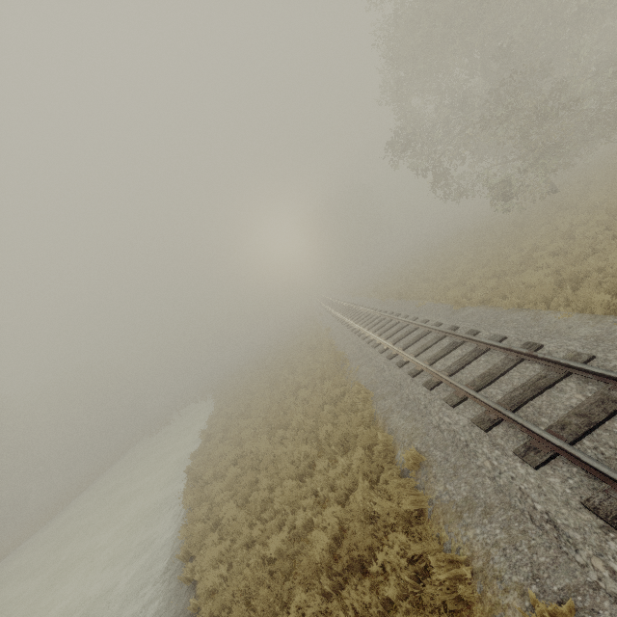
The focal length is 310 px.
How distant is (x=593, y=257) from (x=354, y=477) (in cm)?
1046

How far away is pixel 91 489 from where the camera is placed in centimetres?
3394

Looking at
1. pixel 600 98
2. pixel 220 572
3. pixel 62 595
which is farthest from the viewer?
pixel 600 98

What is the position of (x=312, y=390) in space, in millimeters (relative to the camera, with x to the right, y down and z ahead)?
(224, 4262, 15953)

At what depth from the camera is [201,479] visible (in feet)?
44.2

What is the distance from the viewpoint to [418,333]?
12625 mm

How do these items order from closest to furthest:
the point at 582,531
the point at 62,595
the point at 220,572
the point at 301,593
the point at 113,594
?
the point at 582,531 → the point at 301,593 → the point at 220,572 → the point at 113,594 → the point at 62,595

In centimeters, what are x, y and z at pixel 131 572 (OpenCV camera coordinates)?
(-659, 983, 1150)

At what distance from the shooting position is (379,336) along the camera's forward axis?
15.5 m

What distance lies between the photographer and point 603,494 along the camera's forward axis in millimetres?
3746

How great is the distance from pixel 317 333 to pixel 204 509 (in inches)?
805

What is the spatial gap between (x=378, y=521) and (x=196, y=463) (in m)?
13.5

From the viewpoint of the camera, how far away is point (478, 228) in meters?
25.8

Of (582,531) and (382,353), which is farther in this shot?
(382,353)

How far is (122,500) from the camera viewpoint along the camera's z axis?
22.5 meters

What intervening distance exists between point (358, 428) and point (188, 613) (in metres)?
6.10

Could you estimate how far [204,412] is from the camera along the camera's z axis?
33594mm

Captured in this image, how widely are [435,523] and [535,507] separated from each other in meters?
1.65

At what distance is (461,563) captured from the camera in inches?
172

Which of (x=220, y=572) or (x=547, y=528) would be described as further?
(x=220, y=572)

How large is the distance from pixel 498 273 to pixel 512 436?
36.0 feet

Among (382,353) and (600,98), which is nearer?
(382,353)
